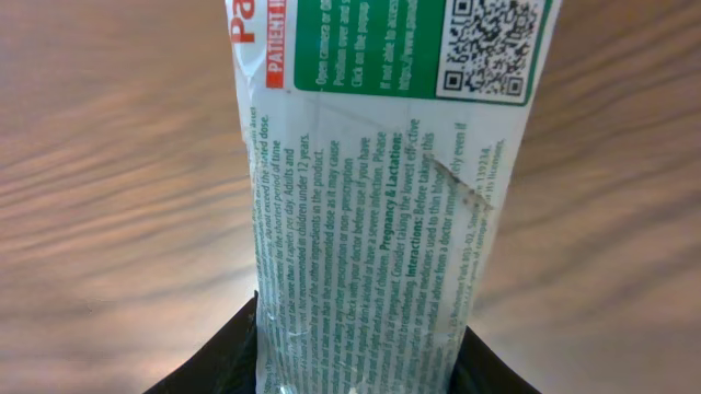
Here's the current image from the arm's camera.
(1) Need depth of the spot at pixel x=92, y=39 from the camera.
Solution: Roughly 129 mm.
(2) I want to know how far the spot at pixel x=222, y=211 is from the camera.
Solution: Around 142 mm.
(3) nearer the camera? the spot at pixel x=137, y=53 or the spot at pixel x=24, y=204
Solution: That would be the spot at pixel x=137, y=53.
